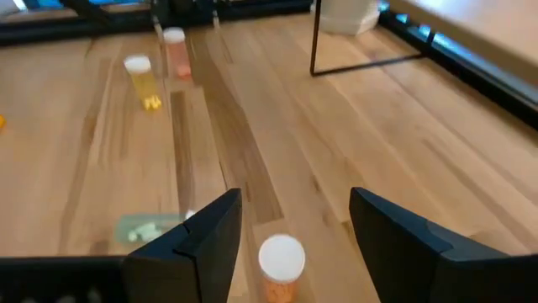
find the forward offset of the pink bottle from the fingertips along the gripper's pointing direction
Use cm. Round it. Around 30 cm forward.
Tell the distance of the fingers tips to the white cap at <281, 256>. Use cm. Round it. Around 6 cm, I'd say.
How far to the side of the end effector does the pink bottle lie, in cm? Round it. About 15 cm left.
